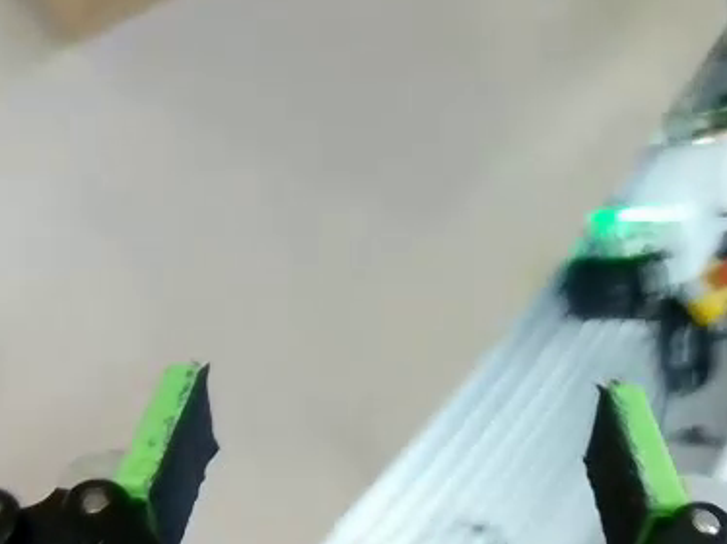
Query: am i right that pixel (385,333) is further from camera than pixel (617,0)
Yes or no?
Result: no
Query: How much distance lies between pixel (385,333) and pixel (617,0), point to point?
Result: about 44.0 cm
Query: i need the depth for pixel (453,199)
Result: about 51.9 cm
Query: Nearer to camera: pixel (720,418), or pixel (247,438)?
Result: pixel (247,438)
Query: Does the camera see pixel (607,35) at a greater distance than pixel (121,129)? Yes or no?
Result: yes
